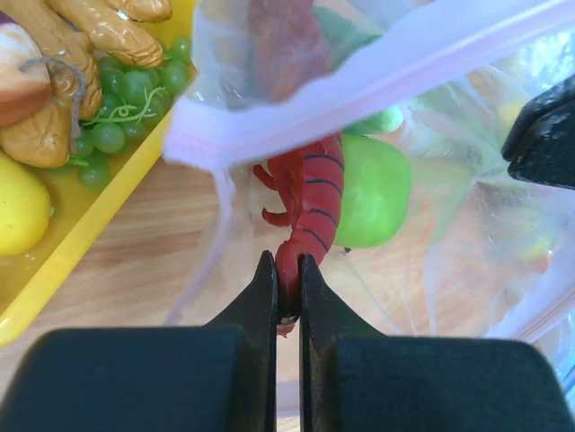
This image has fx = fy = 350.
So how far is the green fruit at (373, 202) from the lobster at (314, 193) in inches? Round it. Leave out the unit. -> 3
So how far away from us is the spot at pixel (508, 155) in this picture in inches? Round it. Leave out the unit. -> 3
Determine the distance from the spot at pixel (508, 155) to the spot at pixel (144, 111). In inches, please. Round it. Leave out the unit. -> 8
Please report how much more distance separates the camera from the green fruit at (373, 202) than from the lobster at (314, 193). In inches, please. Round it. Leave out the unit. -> 2
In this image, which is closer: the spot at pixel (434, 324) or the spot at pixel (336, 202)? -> spot at pixel (336, 202)
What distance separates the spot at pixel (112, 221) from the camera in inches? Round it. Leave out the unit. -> 9
